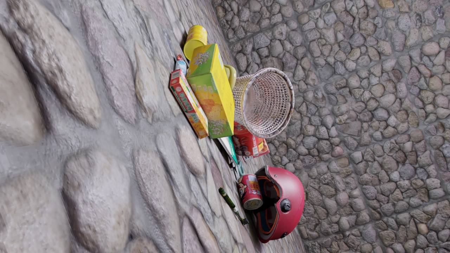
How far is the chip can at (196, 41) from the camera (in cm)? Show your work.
Edge pixels: (200, 25), (190, 60)
True size across the view ≈ 11.9 cm
Size in pixels = √((200 − 190)² + (60 − 25)²) = 36 px
Focal length ≈ 320 px
Depth = focal length × true size / size in pixels = 320 × 11.9 / 36 = 105.8 cm
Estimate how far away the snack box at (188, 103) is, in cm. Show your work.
Edge pixels: (172, 71), (206, 136)
True size across the view ≈ 17.3 cm
Size in pixels = √((206 − 172)² + (136 − 71)²) = 73 px
Depth = focal length × true size / size in pixels = 320 × 17.3 / 73 = 75.8 cm
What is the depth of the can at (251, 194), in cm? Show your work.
Edge pixels: (244, 174), (254, 209)
True size across the view ≈ 11.3 cm
Size in pixels = √((254 − 244)² + (209 − 174)²) = 36 px
Depth = focal length × true size / size in pixels = 320 × 11.3 / 36 = 100.4 cm
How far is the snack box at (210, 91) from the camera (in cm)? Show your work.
Edge pixels: (197, 47), (226, 136)
True size across the view ≈ 25.6 cm
Size in pixels = √((226 − 197)² + (136 − 47)²) = 94 px
Depth = focal length × true size / size in pixels = 320 × 25.6 / 94 = 87.1 cm
